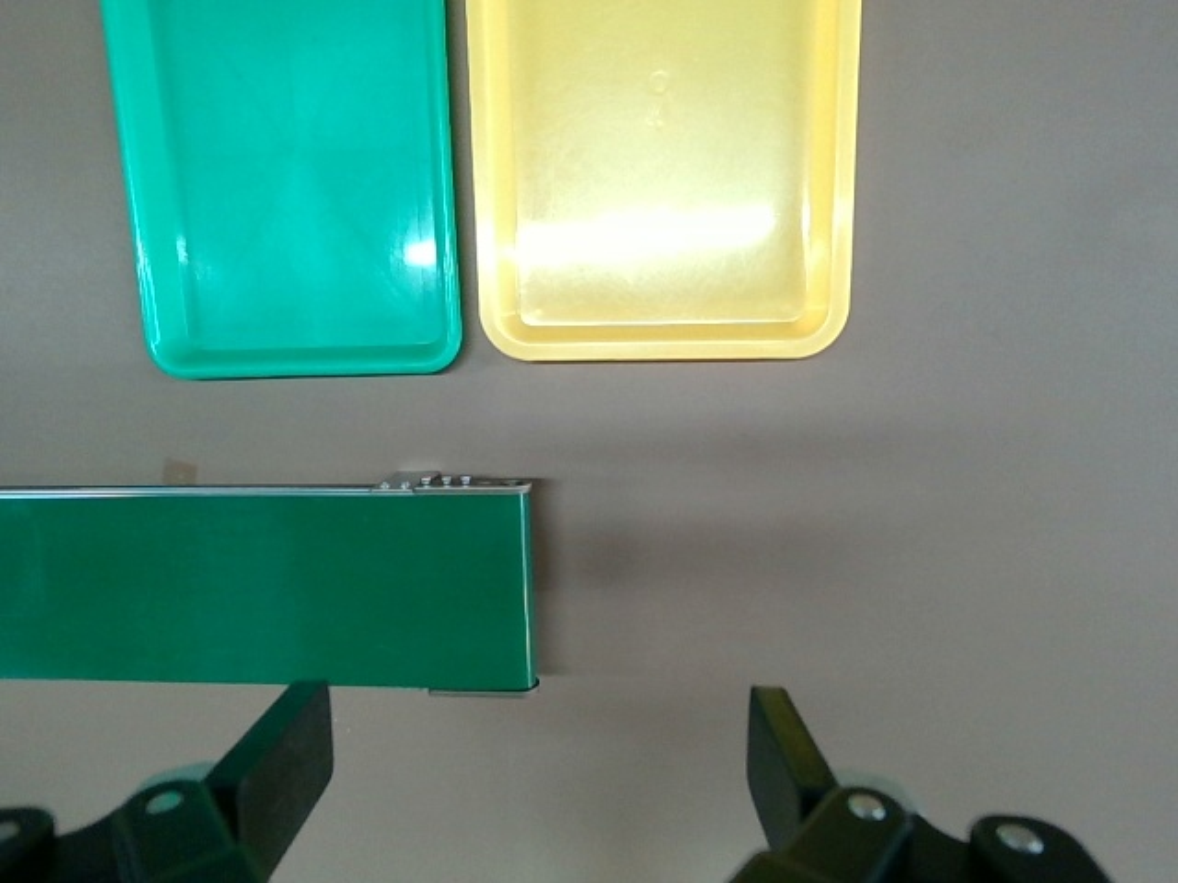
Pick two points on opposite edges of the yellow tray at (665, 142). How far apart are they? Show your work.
Actual span ~ 26.7 cm
Edges: (475, 180), (853, 180)
Span in pixels = 853 - 475 = 378 px
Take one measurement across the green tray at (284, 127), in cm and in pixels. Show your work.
Actual span ~ 24.9 cm
Edges: (127, 193), (449, 177)
Span in pixels = sqrt((449 - 127)**2 + (193 - 177)**2) = 322 px
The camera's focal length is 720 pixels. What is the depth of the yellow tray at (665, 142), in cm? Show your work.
Distance from the camera = focal length * actual span / span in pixels = 720 * 26.7 / 378 = 50.9 cm
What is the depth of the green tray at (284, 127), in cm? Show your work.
Distance from the camera = focal length * actual span / span in pixels = 720 * 24.9 / 322 = 55.7 cm
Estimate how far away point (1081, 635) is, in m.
0.55
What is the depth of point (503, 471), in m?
0.57
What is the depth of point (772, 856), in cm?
8.8
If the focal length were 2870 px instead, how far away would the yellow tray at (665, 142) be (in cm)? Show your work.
Distance from the camera = focal length * actual span / span in pixels = 2870 * 26.7 / 378 = 202.7 cm
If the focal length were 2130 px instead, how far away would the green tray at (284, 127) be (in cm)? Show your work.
Distance from the camera = focal length * actual span / span in pixels = 2130 * 24.9 / 322 = 164.7 cm
